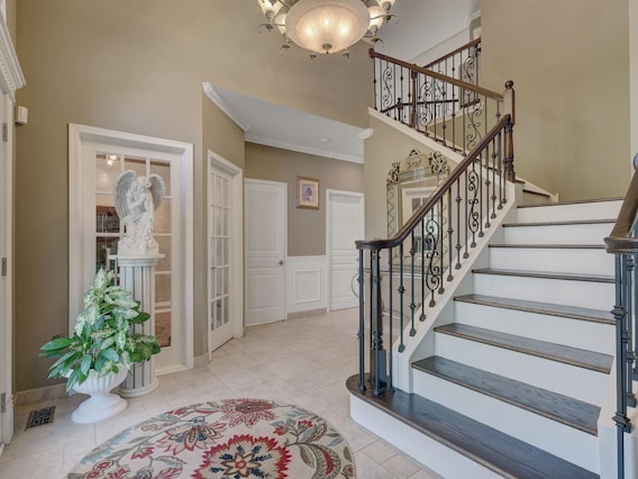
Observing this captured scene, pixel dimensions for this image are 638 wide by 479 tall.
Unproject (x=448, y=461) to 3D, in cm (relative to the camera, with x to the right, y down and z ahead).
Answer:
(63, 108, 161)

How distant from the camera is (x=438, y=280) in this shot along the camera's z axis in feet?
8.01

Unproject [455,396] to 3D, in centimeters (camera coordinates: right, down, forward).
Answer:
(76, 88, 185)

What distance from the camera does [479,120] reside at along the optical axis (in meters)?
4.19

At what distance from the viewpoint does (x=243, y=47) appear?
340 centimetres

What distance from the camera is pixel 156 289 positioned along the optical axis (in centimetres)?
305

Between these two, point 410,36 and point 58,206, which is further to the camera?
point 410,36

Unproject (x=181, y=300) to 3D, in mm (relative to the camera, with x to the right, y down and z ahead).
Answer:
(-1317, 585, 3107)

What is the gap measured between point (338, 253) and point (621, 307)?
4.65 metres

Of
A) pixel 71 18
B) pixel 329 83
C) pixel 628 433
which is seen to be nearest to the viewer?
pixel 628 433

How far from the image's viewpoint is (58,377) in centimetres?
241

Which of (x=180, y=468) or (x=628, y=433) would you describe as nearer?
(x=628, y=433)

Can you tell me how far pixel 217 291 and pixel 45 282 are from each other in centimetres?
163

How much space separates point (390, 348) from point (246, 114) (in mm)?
3031

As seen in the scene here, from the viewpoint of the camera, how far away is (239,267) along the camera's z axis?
415 cm

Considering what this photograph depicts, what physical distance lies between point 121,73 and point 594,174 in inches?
178

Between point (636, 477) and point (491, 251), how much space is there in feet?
5.47

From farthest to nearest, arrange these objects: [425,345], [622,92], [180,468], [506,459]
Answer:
1. [622,92]
2. [425,345]
3. [180,468]
4. [506,459]

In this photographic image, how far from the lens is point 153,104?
9.45 feet

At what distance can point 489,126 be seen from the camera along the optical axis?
4.08 metres

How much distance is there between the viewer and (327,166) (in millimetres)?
5570

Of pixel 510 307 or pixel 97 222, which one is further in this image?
pixel 97 222

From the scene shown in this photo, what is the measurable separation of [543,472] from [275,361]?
240cm
